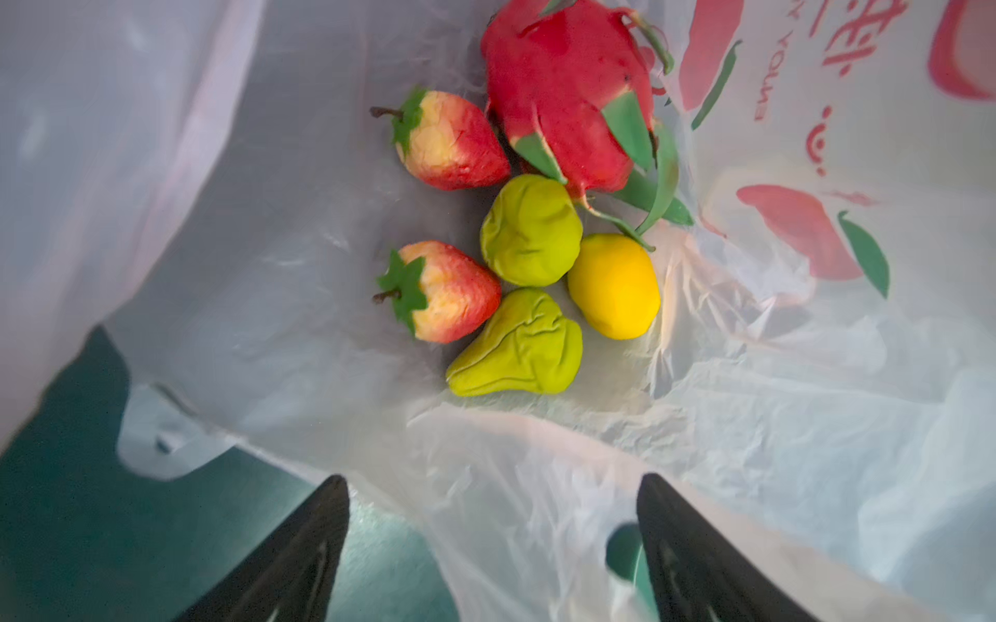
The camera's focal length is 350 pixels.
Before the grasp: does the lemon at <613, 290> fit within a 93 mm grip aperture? Yes
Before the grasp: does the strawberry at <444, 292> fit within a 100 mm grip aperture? Yes
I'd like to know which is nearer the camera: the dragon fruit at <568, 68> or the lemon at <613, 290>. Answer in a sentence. From the camera's viewpoint, the closer of the dragon fruit at <568, 68> and the lemon at <613, 290> is the dragon fruit.
